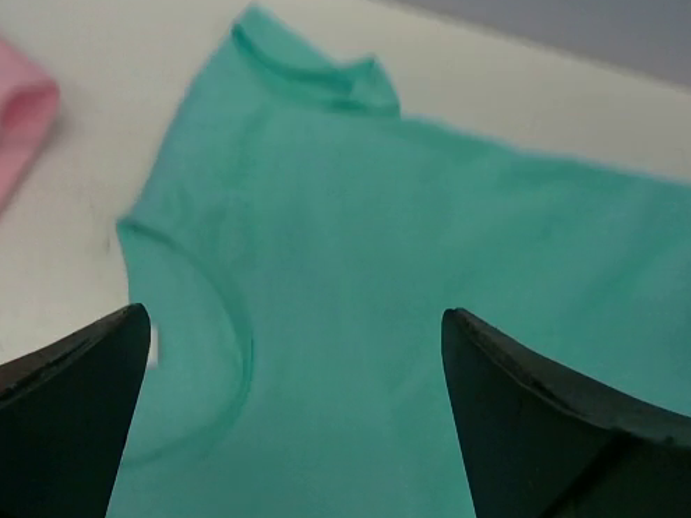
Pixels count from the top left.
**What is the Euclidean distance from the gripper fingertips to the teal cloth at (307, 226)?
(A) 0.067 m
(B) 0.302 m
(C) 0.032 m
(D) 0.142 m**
B

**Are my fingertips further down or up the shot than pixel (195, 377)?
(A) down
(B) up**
B

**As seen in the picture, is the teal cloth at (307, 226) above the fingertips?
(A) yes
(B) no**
A

